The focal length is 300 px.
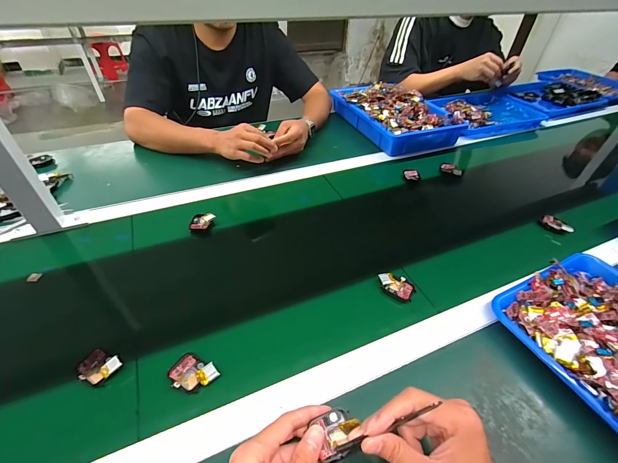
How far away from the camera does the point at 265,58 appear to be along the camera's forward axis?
89.1cm

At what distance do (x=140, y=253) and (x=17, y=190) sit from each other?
0.362 metres

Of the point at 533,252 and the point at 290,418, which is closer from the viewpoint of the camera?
the point at 290,418

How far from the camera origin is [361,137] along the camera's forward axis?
85.5 cm

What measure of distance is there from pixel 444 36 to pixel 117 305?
1.416m

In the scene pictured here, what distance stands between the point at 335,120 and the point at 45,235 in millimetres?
768

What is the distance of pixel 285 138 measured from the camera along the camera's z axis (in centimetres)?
69.0

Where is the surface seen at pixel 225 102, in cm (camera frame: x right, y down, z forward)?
(-25.4, -39.1, 91.0)

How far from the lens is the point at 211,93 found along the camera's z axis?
0.877 metres

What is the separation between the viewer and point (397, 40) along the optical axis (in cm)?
108.9

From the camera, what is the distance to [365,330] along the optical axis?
433 millimetres

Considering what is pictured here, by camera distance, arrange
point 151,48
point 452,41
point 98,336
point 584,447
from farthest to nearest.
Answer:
point 452,41
point 151,48
point 98,336
point 584,447

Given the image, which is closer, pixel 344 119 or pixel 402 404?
pixel 402 404

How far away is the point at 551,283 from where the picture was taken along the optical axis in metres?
0.441

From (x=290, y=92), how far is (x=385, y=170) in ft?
1.388

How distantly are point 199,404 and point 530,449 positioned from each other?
369 millimetres

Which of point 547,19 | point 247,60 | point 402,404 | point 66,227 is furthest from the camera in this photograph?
point 547,19

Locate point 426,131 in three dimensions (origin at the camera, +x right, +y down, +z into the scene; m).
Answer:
(0.293, -0.250, 0.751)

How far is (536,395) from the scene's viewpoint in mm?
364

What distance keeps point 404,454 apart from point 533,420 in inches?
7.77

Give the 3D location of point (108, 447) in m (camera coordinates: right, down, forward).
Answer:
(-0.211, 0.227, 0.316)

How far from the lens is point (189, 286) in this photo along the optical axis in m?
0.887

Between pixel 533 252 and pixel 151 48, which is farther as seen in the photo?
pixel 151 48
